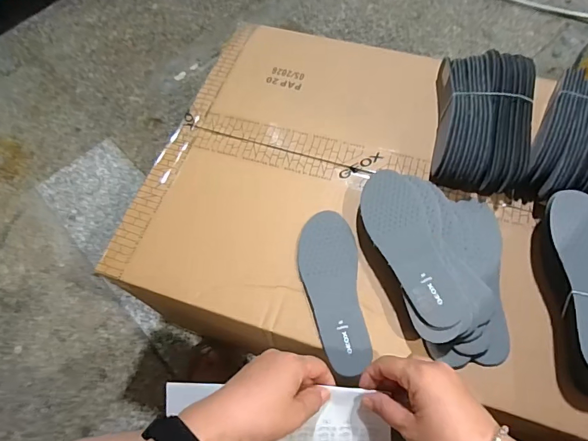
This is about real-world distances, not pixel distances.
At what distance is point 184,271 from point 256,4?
106.2cm

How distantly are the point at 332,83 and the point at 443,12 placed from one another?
2.687 feet

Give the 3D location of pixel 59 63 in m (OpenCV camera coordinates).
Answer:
(-0.688, -0.460, 1.184)

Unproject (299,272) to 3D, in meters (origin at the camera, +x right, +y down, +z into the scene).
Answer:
(0.007, 0.062, 0.481)

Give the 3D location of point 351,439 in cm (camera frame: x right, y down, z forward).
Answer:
(5.5, 21.0, 38.7)

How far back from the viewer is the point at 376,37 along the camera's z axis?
1169 mm

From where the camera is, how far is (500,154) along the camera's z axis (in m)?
0.48

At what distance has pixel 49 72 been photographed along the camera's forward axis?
3.814ft

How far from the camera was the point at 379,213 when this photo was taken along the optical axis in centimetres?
47.5

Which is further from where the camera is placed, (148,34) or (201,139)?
(148,34)

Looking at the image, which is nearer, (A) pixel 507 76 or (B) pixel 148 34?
(A) pixel 507 76

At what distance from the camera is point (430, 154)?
1.815 ft

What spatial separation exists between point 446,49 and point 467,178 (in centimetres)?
81.4

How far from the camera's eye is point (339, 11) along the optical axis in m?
1.23

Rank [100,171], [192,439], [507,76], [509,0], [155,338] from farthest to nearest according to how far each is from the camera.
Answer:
[509,0] → [100,171] → [155,338] → [507,76] → [192,439]

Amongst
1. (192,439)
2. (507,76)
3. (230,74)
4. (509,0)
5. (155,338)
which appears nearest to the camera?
(192,439)

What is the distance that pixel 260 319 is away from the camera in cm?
46.5

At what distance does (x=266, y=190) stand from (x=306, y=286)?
0.15 meters

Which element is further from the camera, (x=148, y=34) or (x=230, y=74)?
(x=148, y=34)

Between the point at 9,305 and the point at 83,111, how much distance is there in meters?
0.52

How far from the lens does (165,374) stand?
30.37 inches

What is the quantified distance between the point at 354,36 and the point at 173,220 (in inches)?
35.75

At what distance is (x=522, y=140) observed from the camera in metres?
0.48
